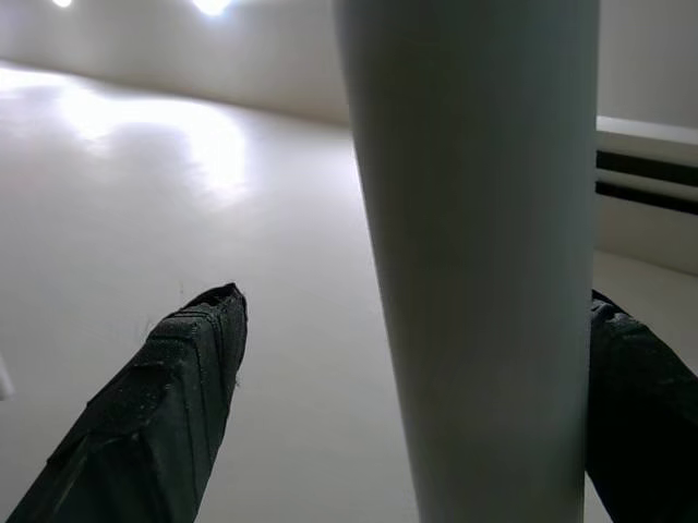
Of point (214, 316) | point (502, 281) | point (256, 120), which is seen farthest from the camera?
point (256, 120)

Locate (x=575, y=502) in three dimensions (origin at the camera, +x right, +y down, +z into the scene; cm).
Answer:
(4.1, 4.5, 7.9)

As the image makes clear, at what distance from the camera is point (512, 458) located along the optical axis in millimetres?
72

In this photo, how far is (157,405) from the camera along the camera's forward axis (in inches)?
2.41

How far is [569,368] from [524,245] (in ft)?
0.08

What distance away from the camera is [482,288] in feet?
0.21

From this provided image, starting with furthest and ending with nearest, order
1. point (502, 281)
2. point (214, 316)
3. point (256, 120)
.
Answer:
point (256, 120) → point (214, 316) → point (502, 281)

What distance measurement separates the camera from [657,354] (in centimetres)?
6.9

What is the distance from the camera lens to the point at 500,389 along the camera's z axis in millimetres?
68

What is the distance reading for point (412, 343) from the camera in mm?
73

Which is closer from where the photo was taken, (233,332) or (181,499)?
(181,499)

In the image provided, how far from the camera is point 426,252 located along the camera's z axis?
66 millimetres

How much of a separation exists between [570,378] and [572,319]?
0.01 meters

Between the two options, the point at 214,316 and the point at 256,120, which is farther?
the point at 256,120

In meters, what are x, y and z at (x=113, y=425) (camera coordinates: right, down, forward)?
(-0.033, 0.024, 0.061)

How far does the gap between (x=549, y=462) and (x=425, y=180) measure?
52 millimetres

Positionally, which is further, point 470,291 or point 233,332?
point 233,332

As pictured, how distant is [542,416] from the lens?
69mm

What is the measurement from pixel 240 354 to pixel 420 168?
59mm

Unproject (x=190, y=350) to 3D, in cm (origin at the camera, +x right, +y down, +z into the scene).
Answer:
(-2.6, 1.6, 7.2)

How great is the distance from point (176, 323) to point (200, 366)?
15 mm

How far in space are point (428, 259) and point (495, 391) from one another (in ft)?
0.08

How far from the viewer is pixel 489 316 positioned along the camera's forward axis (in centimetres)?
6.5
